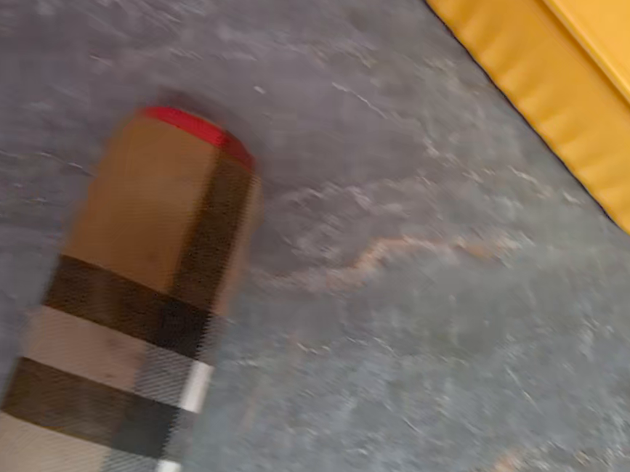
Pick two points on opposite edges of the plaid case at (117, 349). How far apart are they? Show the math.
Real size ≈ 6.1 cm
Edge pixels: (31, 316), (209, 384)
Size in pixels = √((209 - 31)² + (384 - 316)²) = 191 px
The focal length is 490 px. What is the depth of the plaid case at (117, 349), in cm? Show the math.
Distance from the camera = focal length × real size / size in pixels = 490 × 6.1 / 191 = 15.6 cm
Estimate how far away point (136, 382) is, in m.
0.163
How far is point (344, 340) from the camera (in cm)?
22.2
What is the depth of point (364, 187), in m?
0.239
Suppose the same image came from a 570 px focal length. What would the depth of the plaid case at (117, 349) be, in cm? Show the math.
Distance from the camera = focal length × real size / size in pixels = 570 × 6.1 / 191 = 18.2 cm
